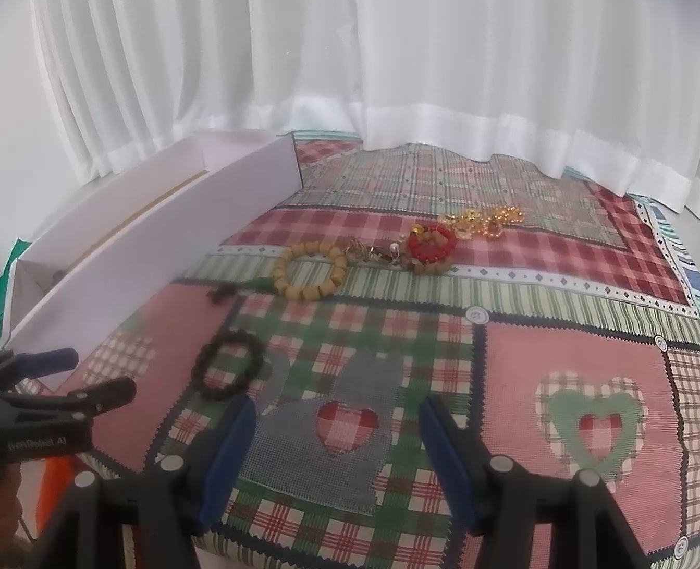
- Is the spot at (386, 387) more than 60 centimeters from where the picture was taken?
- no
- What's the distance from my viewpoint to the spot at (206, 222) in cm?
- Maybe 37.8 centimeters.
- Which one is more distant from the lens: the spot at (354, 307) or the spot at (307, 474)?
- The spot at (354, 307), I'd say.
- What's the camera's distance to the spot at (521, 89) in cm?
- Maybe 44.3 centimeters.
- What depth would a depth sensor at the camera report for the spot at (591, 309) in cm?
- The spot at (591, 309) sits about 27.4 centimeters away.
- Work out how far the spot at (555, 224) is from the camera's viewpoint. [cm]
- 38.3 centimeters.
